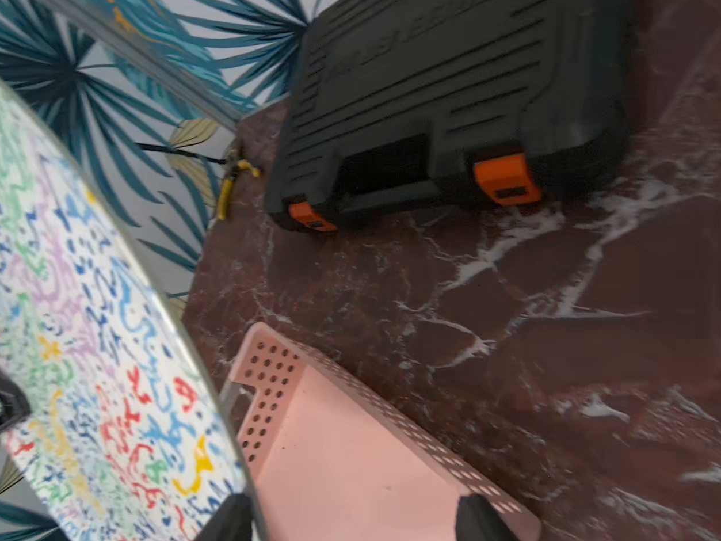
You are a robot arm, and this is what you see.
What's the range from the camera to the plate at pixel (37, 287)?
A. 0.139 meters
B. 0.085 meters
A
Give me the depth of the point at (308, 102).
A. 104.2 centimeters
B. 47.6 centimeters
B
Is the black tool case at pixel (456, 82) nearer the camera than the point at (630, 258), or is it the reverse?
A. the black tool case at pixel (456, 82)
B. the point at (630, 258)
B
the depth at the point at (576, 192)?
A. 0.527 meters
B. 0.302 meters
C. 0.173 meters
B
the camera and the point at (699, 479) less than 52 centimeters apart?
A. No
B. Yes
B
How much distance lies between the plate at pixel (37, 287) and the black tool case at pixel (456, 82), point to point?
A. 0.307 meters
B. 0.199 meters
A
